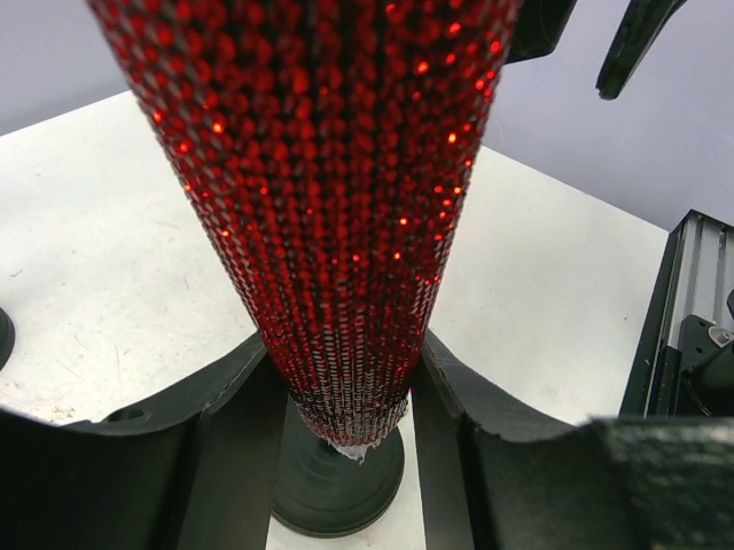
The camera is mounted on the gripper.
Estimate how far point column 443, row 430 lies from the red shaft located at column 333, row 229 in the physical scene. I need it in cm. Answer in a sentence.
The distance separating the red shaft located at column 333, row 229 and point column 443, row 430 is roughly 4.6 centimeters.
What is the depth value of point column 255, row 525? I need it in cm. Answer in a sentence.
From the viewpoint of this photo, point column 255, row 525 is 10.5 centimeters away.
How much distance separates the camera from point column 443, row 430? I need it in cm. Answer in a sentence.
The camera sees point column 443, row 430 at a depth of 8.3 centimeters.
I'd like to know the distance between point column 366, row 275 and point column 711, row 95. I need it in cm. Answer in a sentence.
As the crow flies, point column 366, row 275 to point column 711, row 95 is 64.3 centimeters.
